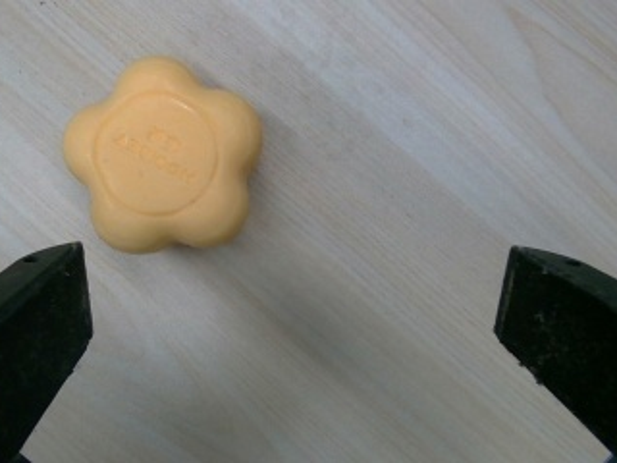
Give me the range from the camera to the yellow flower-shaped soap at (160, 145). Approx. 12.9 cm
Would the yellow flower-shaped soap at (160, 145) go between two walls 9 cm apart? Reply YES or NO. YES
